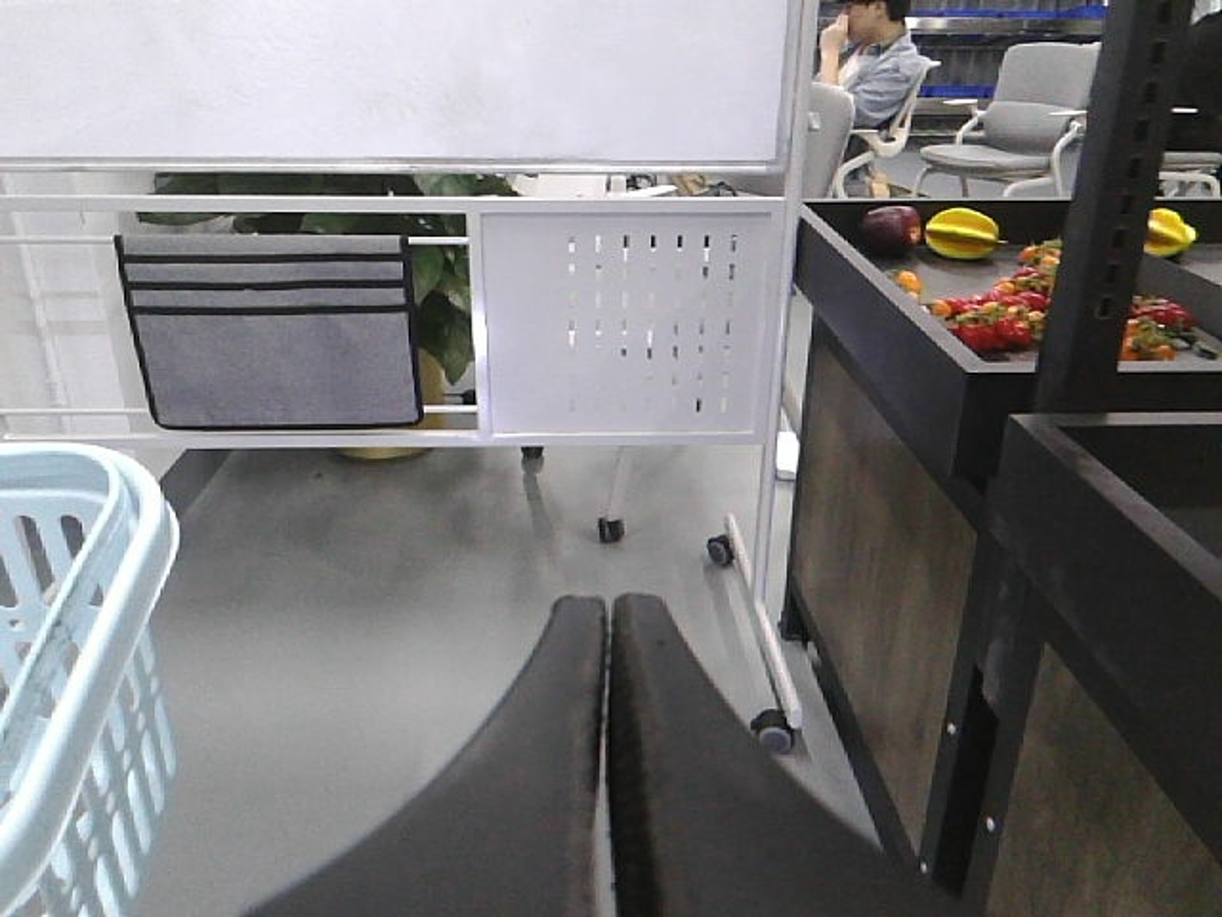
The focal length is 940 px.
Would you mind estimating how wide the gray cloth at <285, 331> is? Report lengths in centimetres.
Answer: 40.5
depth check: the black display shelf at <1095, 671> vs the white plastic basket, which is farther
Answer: black display shelf
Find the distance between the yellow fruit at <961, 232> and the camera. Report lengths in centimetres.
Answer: 138.6
